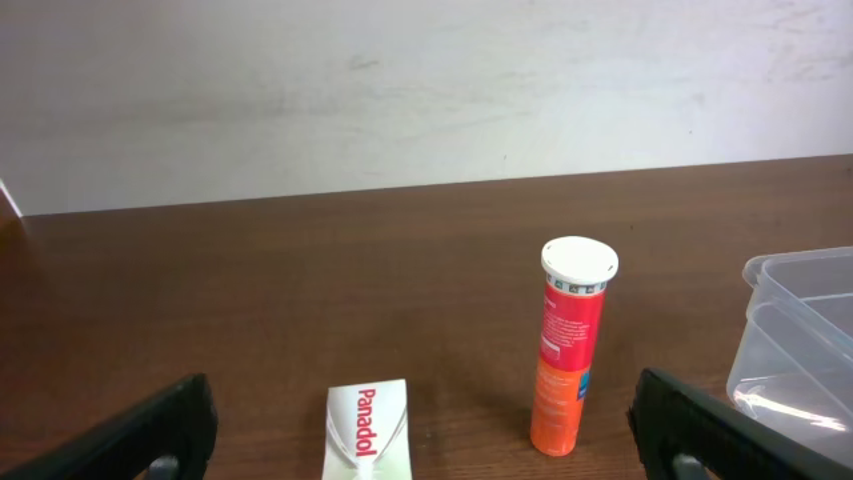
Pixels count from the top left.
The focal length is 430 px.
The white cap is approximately thirty-five millimetres in width.
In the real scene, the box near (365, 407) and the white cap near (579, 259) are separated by one hundred fifty-four millimetres, point to point.
